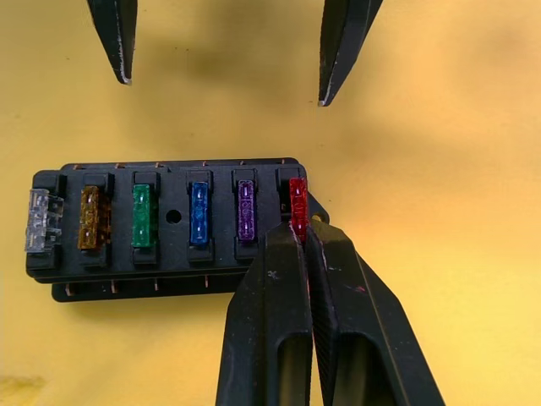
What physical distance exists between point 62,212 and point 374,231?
0.120 metres

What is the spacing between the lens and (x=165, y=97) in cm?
14.6

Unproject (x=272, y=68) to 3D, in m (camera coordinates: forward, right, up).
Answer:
(0.154, 0.001, 0.061)

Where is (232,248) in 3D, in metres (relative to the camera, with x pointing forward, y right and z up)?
(0.111, -0.013, -0.016)

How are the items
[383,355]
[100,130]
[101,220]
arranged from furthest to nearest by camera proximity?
[100,130] > [101,220] > [383,355]

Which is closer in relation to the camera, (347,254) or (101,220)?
(347,254)

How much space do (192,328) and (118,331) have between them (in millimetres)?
28

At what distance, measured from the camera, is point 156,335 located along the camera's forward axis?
127 millimetres

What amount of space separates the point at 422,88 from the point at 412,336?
134mm

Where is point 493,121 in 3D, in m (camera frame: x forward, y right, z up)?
(0.160, 0.109, 0.039)

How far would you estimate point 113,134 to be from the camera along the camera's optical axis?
14.1cm

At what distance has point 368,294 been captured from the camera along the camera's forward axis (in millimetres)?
66

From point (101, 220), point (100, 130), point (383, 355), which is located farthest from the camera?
point (100, 130)

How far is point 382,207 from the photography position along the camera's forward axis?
0.481 feet

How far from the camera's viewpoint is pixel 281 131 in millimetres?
149

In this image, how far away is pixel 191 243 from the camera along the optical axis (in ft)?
0.349

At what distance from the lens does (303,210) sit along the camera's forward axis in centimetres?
10.6

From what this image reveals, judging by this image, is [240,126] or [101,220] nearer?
[101,220]

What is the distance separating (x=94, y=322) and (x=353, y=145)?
0.428ft

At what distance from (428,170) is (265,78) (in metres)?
0.086

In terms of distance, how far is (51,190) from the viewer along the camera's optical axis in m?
0.106

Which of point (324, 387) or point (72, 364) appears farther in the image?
point (72, 364)

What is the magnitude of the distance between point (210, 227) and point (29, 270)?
0.058m
